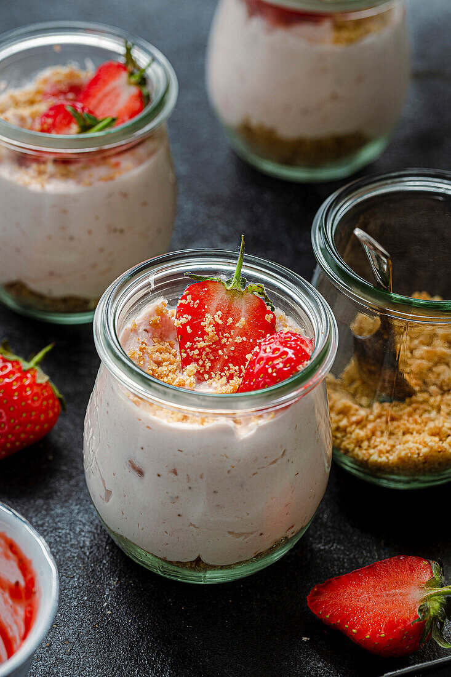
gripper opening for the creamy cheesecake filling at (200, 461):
6.8 centimetres.
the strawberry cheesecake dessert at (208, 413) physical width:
6.7 centimetres.
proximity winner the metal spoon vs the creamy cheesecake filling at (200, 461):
The creamy cheesecake filling.
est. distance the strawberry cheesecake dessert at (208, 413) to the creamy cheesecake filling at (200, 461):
1.4 centimetres.
